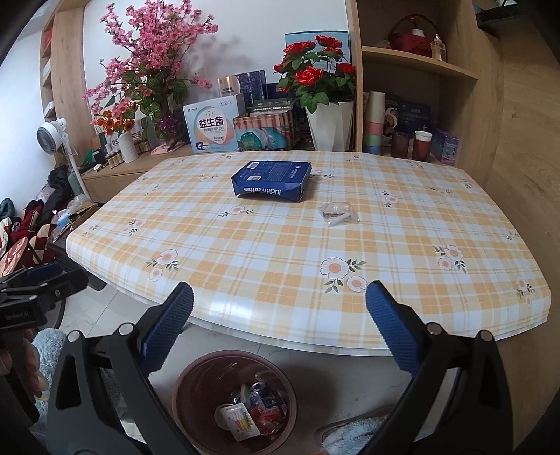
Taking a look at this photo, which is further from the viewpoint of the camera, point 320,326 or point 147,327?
point 320,326

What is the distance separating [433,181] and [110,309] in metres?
1.40

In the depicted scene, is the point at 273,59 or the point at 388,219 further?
the point at 273,59

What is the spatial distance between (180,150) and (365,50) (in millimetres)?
977

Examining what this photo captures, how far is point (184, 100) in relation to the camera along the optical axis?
3.356ft

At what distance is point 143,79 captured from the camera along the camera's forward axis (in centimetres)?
81.8

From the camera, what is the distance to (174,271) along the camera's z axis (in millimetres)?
300

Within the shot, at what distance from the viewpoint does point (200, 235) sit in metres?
0.37

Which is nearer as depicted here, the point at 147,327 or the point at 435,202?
the point at 147,327

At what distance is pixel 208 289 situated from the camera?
0.27 m

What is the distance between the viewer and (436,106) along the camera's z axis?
2.231ft

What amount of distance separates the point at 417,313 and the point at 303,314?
0.14 metres

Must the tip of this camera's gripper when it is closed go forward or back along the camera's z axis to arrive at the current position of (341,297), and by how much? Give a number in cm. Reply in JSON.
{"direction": "forward", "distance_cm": 11.6}

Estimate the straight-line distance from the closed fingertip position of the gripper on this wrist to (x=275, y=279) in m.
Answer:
0.15

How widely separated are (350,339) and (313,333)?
0.142 ft

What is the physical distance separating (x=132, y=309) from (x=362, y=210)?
1009 mm

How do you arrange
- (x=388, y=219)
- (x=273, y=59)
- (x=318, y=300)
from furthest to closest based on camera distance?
(x=273, y=59) → (x=388, y=219) → (x=318, y=300)

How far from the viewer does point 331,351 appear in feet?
0.69

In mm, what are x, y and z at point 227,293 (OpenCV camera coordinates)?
(-69, 90, 265)

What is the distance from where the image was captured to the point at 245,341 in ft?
2.19

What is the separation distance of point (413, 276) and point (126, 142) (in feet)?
4.84

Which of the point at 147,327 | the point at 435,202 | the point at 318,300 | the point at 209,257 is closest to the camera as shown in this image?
the point at 147,327

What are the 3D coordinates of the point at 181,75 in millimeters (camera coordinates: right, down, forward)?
(-563, -848, 914)

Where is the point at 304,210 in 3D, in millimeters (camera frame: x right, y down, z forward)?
(44, -25, 400)

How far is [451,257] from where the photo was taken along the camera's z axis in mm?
264

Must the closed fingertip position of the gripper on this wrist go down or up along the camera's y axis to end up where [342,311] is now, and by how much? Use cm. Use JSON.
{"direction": "down", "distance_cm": 6.5}

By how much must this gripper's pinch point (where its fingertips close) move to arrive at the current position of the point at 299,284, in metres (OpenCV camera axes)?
(0.023, 0.041, 0.140)
